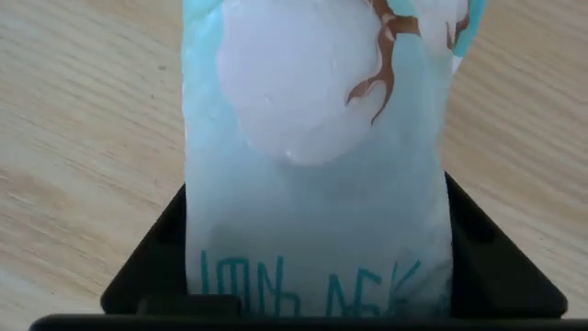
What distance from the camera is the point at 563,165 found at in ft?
0.464

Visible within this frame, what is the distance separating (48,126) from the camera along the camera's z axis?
0.413 ft

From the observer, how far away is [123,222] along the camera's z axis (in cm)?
12.7

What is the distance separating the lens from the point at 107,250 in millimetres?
126

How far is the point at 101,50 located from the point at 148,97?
29mm

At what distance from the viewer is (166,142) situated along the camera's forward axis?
0.423 ft

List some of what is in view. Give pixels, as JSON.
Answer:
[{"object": "tissue pack", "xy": [312, 184]}]

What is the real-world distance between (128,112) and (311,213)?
99mm

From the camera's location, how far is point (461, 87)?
0.138 metres

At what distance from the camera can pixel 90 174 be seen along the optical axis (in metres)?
0.126

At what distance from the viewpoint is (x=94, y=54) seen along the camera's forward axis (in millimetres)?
128

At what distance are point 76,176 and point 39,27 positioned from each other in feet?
0.218

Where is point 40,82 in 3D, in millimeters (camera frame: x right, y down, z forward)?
(-107, -35, 126)

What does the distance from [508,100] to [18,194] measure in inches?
8.69

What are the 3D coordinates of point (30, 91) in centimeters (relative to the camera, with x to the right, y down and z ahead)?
(-11.1, -3.1, 12.6)
